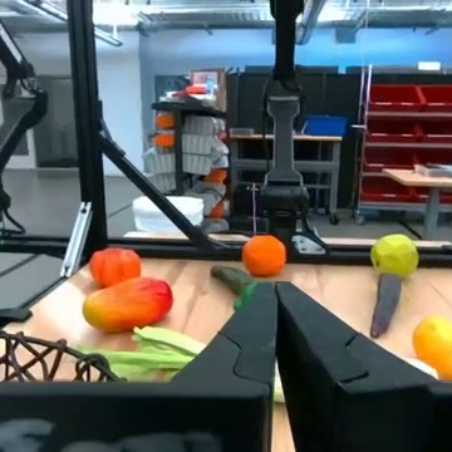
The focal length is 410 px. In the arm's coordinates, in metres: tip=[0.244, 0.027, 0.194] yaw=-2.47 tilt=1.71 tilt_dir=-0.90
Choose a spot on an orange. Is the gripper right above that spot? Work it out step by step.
Orange: pixel (445, 345)
Going straight down, the gripper lands: below the image
Error right in the image ≈ 0.196 m
Error up in the image ≈ 0.256 m
Image right, in the arm's axes = (cos(yaw), sin(yaw)) = (cos(-2.47), sin(-2.47)) = (-0.783, -0.622)
Image up, in the arm's axes = (-sin(yaw), cos(yaw)) = (0.622, -0.783)
Move = error right × image right + error up × image up = 0.196 × (-0.783, -0.622) + 0.256 × (0.622, -0.783) = (0.006, -0.322) m
Target = tip + move = (0.244, 0.027) + (0.006, -0.322) = (0.250, -0.295) m
Distance to move = √(0.006² + (-0.322)²) = 0.322 m
Lined up (within 0.02 m)? 0.322 ≥ 0.02, so no
